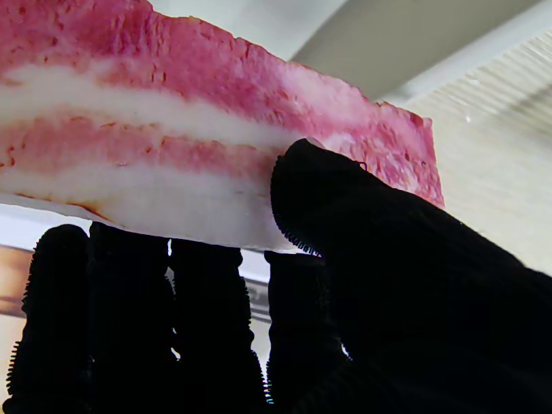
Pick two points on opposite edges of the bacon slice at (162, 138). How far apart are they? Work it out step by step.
True size ≈ 5.7 cm
Edge pixels: (146, 232), (183, 18)
Size in the image = sqrt((183 - 146)^2 + (232 - 18)^2) = 217 px
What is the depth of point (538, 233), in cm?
38.3
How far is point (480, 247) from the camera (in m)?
0.06
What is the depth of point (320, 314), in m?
0.11
